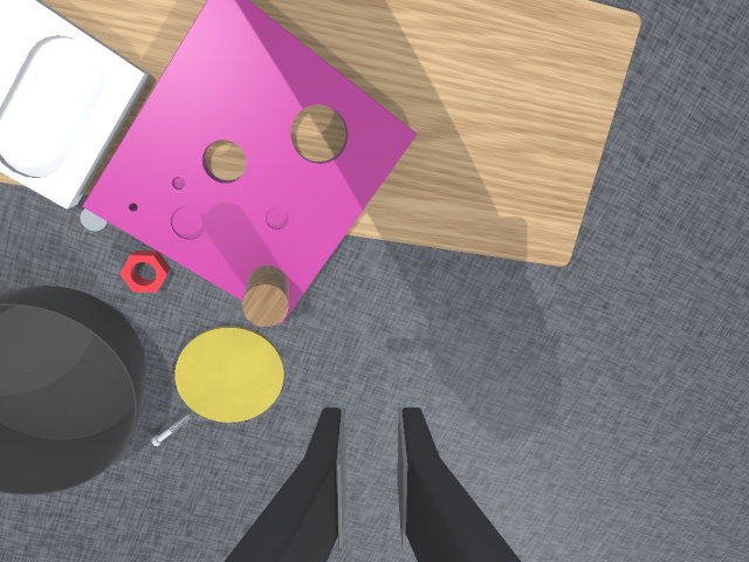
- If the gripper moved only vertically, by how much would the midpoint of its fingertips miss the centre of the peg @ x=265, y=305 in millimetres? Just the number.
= 86
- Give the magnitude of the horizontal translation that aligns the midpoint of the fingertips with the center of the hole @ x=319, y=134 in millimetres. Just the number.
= 49
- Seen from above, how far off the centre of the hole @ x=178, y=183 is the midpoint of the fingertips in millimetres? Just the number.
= 103
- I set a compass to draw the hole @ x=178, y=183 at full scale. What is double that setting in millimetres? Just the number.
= 10
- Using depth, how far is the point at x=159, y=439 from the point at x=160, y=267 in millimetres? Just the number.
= 173
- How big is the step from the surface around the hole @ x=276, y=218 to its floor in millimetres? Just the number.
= 3
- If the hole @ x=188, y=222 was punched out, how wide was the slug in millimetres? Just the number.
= 28
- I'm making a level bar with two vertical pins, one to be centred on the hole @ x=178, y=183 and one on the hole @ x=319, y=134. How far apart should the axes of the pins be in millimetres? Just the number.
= 118
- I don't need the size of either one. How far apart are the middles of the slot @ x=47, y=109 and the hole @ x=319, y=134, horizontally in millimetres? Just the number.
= 199
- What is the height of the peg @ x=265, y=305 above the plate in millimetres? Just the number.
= 52
